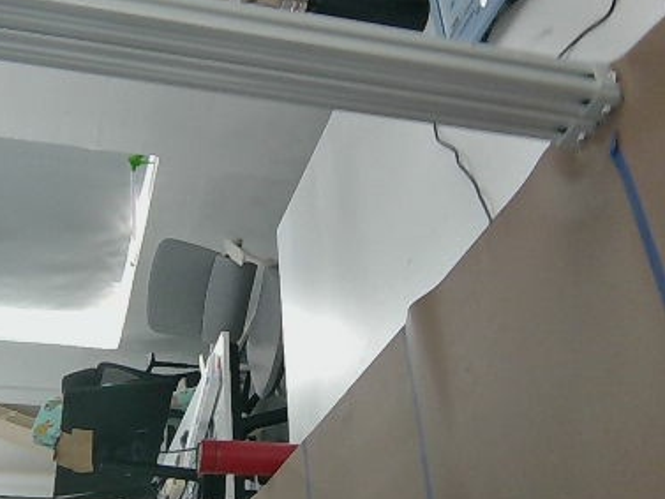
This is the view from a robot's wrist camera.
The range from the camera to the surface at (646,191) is 0.627m.
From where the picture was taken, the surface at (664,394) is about 0.579m away.
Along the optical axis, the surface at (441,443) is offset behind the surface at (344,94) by 0.229m.
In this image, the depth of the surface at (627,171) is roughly 0.651m.
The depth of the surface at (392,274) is 1.226m.
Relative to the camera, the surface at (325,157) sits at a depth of 1.612m.
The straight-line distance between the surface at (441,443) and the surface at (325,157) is 0.849m.
